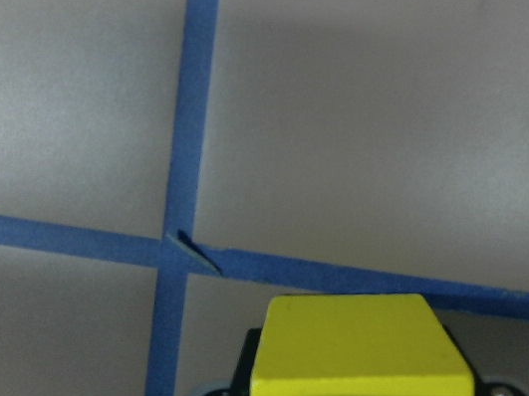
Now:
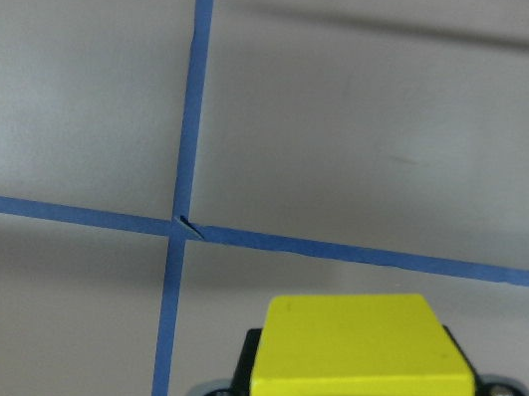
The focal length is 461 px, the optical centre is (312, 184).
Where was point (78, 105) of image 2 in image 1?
out of view
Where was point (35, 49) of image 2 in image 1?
out of view
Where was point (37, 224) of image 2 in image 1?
out of view
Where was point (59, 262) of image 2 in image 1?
out of view
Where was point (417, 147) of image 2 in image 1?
out of view
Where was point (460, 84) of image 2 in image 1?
out of view
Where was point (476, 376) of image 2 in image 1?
on the gripper
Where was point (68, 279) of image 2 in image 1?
out of view
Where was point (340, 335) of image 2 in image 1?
moved
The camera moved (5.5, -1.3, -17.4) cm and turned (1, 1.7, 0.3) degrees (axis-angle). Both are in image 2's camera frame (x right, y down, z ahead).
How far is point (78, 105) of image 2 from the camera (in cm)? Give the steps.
Same point in image 1: out of view, so can't triangulate
Depth by eye ≈ 27.5 cm
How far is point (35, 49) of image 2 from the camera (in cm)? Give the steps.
Same point in image 1: out of view, so can't triangulate
Depth by eye ≈ 27.0 cm
